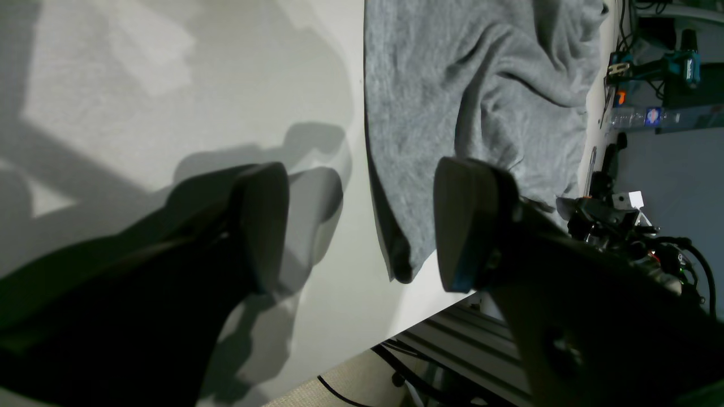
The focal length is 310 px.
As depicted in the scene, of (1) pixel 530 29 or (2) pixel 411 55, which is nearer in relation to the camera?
(2) pixel 411 55

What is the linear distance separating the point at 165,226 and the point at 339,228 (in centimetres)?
7.8

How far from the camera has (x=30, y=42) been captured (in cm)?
7.7

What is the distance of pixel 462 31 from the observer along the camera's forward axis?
213mm

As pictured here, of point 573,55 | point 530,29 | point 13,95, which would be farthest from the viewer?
point 573,55

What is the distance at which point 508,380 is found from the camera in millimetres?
344

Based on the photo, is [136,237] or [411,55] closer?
[136,237]

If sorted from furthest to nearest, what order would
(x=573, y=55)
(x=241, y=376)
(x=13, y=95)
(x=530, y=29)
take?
(x=573, y=55) > (x=530, y=29) > (x=241, y=376) > (x=13, y=95)

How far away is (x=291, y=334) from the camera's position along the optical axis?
5.84 inches

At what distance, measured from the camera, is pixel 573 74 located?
422 mm

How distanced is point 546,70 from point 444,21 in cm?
20.1

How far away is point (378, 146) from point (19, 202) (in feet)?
0.45

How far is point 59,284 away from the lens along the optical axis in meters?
0.09

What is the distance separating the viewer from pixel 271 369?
5.67 inches

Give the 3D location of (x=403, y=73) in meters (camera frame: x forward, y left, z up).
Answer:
(0.174, -0.020, 0.076)

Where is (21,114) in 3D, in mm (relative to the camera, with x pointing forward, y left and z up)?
(78, 91, 24)

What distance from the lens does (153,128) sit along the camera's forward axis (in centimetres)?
9.8

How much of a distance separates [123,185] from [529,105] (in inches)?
14.00

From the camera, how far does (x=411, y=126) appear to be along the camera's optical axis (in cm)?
18.8

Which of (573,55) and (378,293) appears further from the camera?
(573,55)

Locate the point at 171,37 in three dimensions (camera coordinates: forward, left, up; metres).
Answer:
(0.098, 0.064, 0.055)

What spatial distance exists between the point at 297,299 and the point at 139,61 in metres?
0.11

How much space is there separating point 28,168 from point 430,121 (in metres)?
0.18
